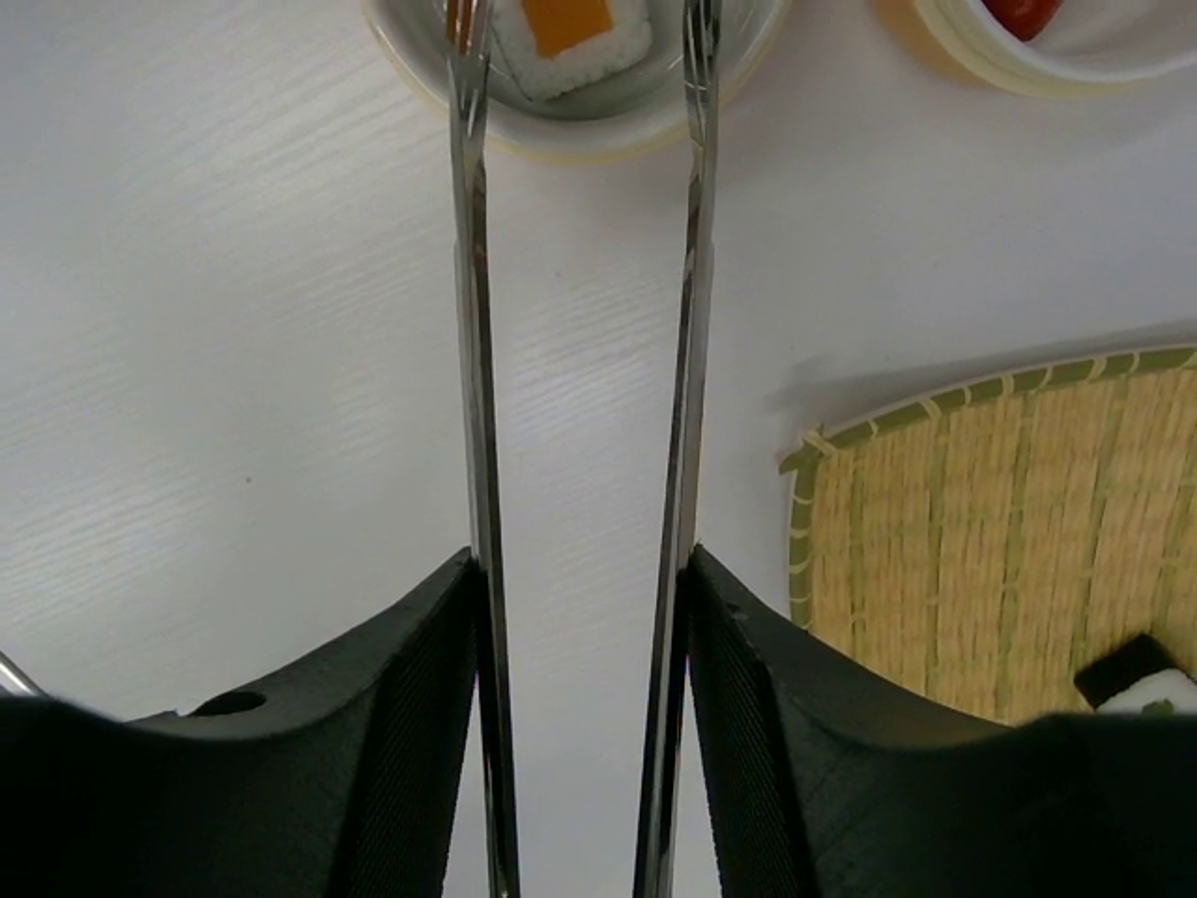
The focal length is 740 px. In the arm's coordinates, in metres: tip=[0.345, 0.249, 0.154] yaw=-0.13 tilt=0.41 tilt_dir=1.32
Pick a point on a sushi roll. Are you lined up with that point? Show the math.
Sushi roll: pixel (558, 45)
Where the gripper would land: (563, 345)
Error right in the picture ≈ -0.002 m
Error up in the picture ≈ 0.095 m
Picture right, in the arm's axes = (cos(yaw), sin(yaw)) = (cos(-0.13), sin(-0.13)) = (0.992, -0.130)
Picture up, in the arm's axes = (-sin(yaw), cos(yaw)) = (0.130, 0.992)
Move = error right × picture right + error up × picture up = -0.002 × (0.992, -0.130) + 0.095 × (0.130, 0.992) = (0.010, 0.095) m
New position = tip + move = (0.345, 0.249) + (0.010, 0.095) = (0.355, 0.344) m
Distance to move = √(0.010² + 0.095²) = 0.096 m
Lined up (within 0.02 m)? 0.096 ≥ 0.02, so no
